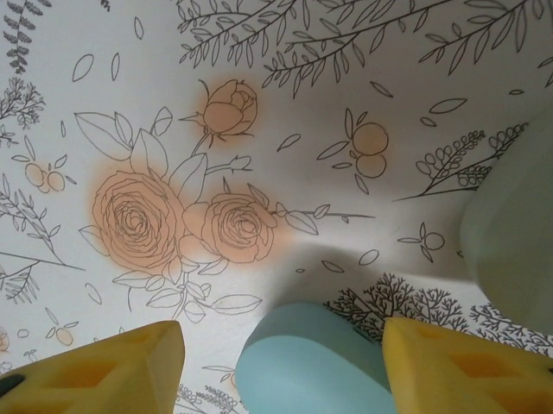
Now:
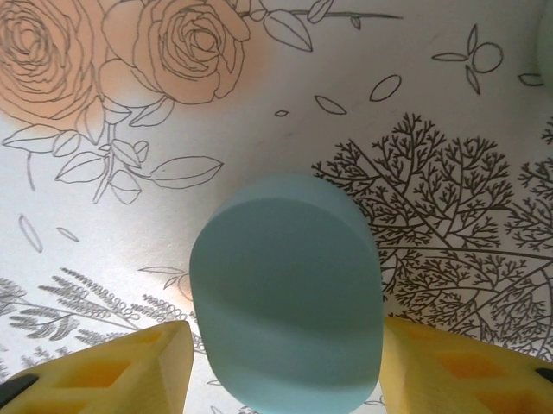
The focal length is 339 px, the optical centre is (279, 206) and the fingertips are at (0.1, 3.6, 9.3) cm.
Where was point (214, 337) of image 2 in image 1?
out of view
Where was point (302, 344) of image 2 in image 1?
out of view
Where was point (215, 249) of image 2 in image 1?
[257, 368]
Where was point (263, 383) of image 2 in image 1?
out of view
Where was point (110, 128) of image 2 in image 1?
[185, 274]
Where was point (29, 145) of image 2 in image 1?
[130, 282]
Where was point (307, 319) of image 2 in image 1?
out of view
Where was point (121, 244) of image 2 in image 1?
[190, 349]
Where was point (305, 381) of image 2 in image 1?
out of view
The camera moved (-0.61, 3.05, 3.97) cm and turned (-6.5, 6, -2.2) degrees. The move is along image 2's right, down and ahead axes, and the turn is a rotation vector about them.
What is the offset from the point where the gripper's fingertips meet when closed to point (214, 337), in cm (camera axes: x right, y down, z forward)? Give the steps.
In image 1: out of view, so can't triangulate
Estimated depth ≈ 8.3 cm
Right of the camera = (x - centre x) · depth / focal length = (214 - 279) · 8.3 / 339 = -1.6 cm
Down from the camera = (y - centre y) · depth / focal length = (337 - 206) · 8.3 / 339 = 3.2 cm
From the fingertips = (right, down, depth) - fingertips = (-1.6, 3.2, 8.3) - (0.1, 3.6, 9.3) = (-1.7, -0.4, -1.0) cm
Between the fingers? yes
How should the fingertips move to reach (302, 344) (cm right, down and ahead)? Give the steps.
In image 1: out of view, so can't triangulate
Estimated depth ≈ 7.7 cm
Right of the camera = (x - centre x) · depth / focal length = (302 - 279) · 7.7 / 339 = 0.5 cm
Down from the camera = (y - centre y) · depth / focal length = (344 - 206) · 7.7 / 339 = 3.1 cm
From the fingertips = (right, down, depth) - fingertips = (0.5, 3.1, 7.7) - (0.1, 3.6, 9.3) = (0.4, -0.5, -1.6) cm
Between the fingers? maybe
